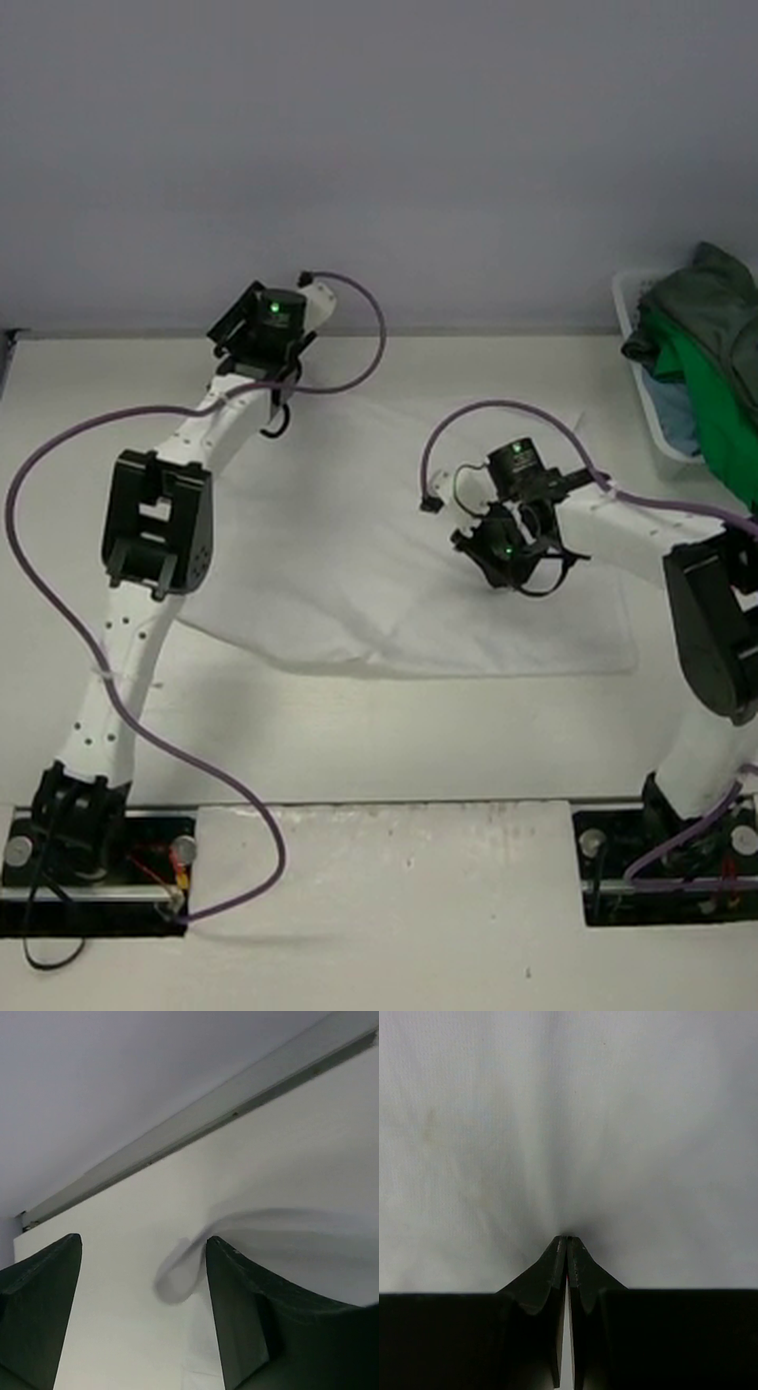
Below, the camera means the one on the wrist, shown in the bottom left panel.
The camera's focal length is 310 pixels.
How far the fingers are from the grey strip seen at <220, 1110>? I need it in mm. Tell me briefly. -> Approximately 103 mm.
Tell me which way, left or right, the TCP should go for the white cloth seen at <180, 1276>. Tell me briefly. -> The white cloth seen at <180, 1276>? right.
